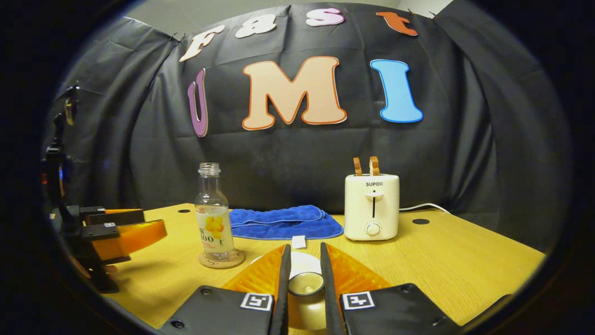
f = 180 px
> Depth to the spot at (x=379, y=213), please. Give it in cm.
Approximately 33.2 centimeters.
> How far away does the blue towel @ (x=280, y=221) sit from the point where this was shot (cm)?
Approximately 46.7 centimeters.
> How far does the toaster @ (x=371, y=206) lie from the point of view of this shot (cm)?
Approximately 33.9 centimeters.
> If I'm looking through this camera, how far away is the spot at (x=431, y=120) (cm)?
Approximately 52.4 centimeters.
> Give me the depth of the spot at (x=410, y=200). Give it in cm.
Approximately 55.1 centimeters.
> Tell me the distance between the camera and the spot at (x=378, y=155). Give it in cm.
Approximately 58.2 centimeters.
> Is the spot at (x=350, y=294) less than 2.7 centimeters from the camera?
Nope.
> Which lies at a shorter distance from the camera: the spot at (x=218, y=102) or the spot at (x=351, y=185)?
The spot at (x=351, y=185).
